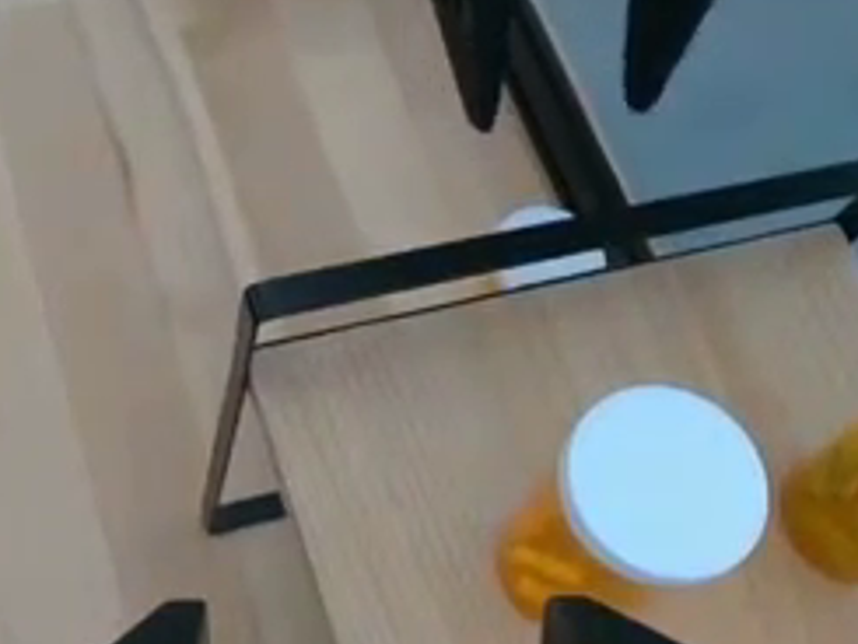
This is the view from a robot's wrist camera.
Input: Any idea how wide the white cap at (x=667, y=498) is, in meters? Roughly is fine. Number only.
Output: 0.05
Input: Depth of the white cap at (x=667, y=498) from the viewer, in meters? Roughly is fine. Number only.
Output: 0.24
